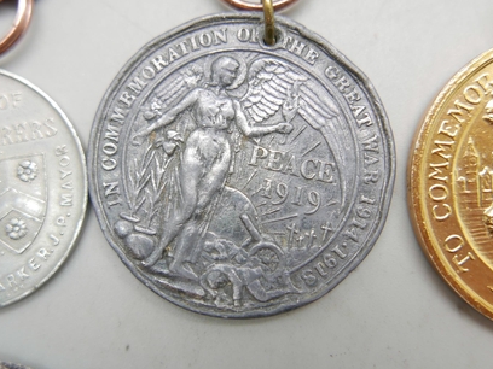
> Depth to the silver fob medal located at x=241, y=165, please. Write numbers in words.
five centimetres
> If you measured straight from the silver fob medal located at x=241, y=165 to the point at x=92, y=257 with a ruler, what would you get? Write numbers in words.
two centimetres
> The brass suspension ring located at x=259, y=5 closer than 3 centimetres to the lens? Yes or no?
no
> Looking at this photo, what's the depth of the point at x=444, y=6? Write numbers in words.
six centimetres
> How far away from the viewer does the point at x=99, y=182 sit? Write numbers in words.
five centimetres
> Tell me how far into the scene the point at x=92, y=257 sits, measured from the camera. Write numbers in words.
six centimetres
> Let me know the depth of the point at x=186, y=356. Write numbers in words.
six centimetres
